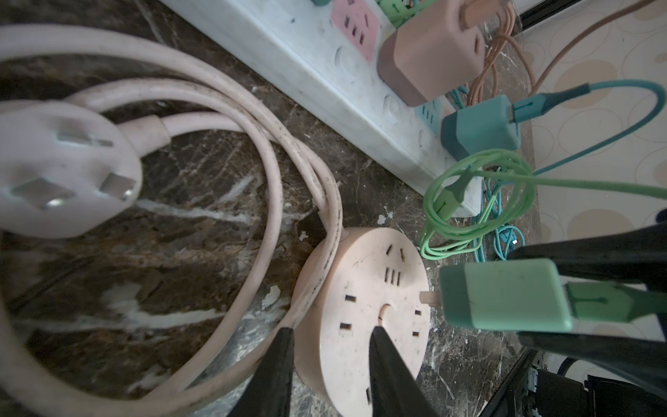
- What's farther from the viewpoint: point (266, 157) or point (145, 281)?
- I'd go with point (266, 157).
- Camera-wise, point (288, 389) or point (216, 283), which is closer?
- Point (288, 389) is the nearer one.
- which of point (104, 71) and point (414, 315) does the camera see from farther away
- Point (414, 315), by depth.
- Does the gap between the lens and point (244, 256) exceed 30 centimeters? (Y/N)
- N
